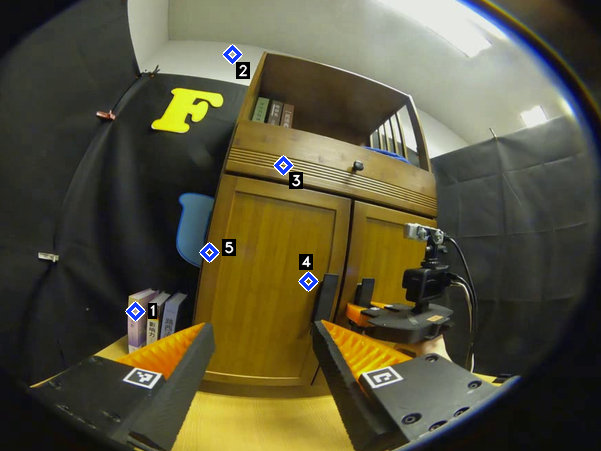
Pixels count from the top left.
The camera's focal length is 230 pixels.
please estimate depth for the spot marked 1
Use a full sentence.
Along the camera's viewing axis, the spot marked 1 is 0.393 metres out.
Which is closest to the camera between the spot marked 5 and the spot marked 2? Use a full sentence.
The spot marked 5 and the spot marked 2 differ in depth, and the closer of them is the spot marked 5.
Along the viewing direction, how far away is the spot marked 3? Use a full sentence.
The z-distance from the camera to the spot marked 3 is 0.447 metres.
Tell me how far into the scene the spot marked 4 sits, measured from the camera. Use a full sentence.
The spot marked 4 appears at a camera distance of 0.432 metres.
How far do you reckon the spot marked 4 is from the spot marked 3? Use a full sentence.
The straight-line distance between the spot marked 4 and the spot marked 3 is 0.273 metres.
